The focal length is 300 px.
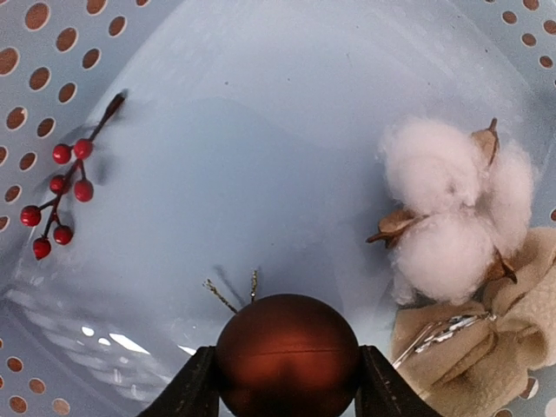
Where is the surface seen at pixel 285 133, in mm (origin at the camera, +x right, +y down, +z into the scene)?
(1, -27, 108)

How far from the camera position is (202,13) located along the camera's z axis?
0.102m

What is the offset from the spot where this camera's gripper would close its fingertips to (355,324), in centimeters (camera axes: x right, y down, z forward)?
(2.9, -0.5, 2.2)

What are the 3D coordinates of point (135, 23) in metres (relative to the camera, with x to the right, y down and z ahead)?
(-0.055, -0.069, 0.086)

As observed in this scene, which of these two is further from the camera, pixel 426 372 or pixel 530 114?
pixel 530 114

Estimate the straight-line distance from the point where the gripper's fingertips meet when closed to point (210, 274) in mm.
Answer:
44

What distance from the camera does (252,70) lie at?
0.347 ft

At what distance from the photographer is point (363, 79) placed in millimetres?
109

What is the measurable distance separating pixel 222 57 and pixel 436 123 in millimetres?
84

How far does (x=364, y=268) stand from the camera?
113 millimetres

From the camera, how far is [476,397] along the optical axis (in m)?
0.071

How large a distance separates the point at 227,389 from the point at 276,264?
5.0 centimetres

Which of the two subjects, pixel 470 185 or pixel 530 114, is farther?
pixel 530 114

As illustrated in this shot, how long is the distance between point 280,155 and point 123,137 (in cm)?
6.2

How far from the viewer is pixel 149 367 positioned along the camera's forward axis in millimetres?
109

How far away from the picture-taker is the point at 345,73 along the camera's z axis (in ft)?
0.356

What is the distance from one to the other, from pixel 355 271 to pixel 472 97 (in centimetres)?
9.8

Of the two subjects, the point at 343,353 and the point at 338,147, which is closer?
the point at 343,353

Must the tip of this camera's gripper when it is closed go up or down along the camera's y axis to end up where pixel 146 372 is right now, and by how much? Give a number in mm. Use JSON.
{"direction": "down", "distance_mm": 20}

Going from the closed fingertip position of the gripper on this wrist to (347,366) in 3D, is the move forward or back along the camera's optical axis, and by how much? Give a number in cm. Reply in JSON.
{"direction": "back", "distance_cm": 1.8}

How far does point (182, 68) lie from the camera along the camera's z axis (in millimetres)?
103

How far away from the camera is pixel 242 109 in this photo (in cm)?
10.6

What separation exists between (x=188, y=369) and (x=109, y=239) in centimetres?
6.4

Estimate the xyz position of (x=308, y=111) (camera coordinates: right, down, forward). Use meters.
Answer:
(0.010, -0.036, 0.108)
